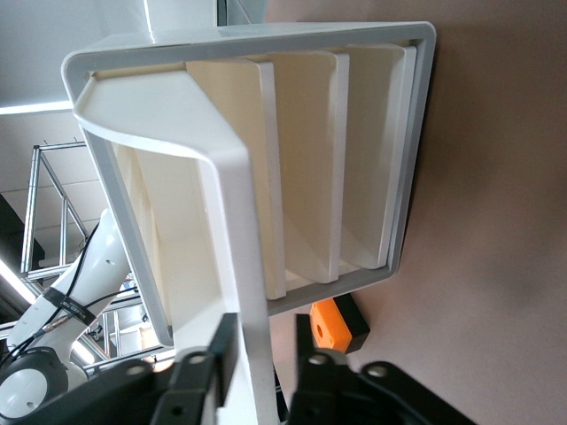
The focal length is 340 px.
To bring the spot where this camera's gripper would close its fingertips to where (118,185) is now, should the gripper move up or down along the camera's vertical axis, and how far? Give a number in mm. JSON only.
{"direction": "up", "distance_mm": 85}

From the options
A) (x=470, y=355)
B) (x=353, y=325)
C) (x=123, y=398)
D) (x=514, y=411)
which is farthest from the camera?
(x=353, y=325)

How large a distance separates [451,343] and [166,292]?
0.306 meters

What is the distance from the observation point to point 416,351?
16.72 inches

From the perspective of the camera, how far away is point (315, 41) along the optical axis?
25.9 centimetres

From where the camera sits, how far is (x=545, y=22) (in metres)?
0.222

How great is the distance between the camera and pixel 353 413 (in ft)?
0.348

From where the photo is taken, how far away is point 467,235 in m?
0.315

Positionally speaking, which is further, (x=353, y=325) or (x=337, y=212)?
(x=353, y=325)

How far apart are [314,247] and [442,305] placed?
0.495 feet

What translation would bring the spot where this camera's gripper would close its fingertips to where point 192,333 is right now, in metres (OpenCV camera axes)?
(-0.083, 0.054, 0.176)

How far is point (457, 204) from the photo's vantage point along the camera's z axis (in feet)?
1.045

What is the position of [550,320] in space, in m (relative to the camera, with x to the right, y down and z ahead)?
(0.198, 0.079, 0.255)

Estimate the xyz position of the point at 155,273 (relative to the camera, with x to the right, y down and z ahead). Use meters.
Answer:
(-0.120, 0.052, 0.313)

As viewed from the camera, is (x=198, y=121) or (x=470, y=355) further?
(x=470, y=355)

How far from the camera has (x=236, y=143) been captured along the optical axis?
12.3 centimetres

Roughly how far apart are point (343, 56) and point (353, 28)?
2.1cm

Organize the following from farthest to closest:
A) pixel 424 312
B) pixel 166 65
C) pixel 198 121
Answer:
1. pixel 424 312
2. pixel 166 65
3. pixel 198 121

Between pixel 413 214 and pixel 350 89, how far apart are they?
15.5cm

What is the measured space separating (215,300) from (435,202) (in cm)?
25.2

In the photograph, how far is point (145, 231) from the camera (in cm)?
31.1

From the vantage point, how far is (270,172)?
310mm

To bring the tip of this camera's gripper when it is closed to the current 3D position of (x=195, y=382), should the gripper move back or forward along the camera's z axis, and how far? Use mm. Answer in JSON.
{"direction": "back", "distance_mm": 58}

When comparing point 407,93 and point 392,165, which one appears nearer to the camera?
point 407,93

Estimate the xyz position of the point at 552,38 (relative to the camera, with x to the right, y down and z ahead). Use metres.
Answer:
(0.171, -0.114, 0.220)

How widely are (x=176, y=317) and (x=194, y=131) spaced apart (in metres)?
0.267

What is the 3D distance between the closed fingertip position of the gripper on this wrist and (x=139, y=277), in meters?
0.172
